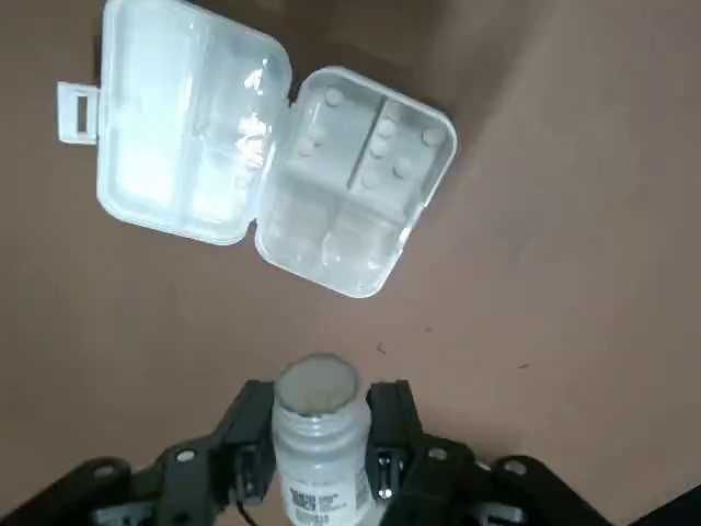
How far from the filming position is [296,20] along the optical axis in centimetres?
18.2

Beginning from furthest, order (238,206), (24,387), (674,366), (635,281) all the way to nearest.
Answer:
1. (24,387)
2. (674,366)
3. (635,281)
4. (238,206)

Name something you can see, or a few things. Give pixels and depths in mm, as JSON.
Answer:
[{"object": "smooth white plastic medicine bottle", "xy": [317, 444], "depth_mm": 110}]

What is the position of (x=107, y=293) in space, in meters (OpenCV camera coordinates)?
(-0.164, 0.017, 0.281)

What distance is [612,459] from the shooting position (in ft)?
1.207

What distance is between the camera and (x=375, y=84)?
18.0cm

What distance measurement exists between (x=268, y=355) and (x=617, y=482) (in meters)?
0.344

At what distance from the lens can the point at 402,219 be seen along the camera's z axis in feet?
0.694

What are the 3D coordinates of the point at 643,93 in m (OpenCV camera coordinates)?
(0.133, -0.080, 0.192)

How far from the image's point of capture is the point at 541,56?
185mm

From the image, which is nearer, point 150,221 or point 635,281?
point 150,221

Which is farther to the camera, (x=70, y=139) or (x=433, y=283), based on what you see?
(x=433, y=283)

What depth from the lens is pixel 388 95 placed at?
0.181 metres

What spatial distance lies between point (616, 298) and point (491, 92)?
0.157 m

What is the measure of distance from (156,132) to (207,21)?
58 mm

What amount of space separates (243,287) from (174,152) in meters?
0.098

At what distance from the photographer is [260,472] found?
0.110 metres

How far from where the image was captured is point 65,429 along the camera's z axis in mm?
380
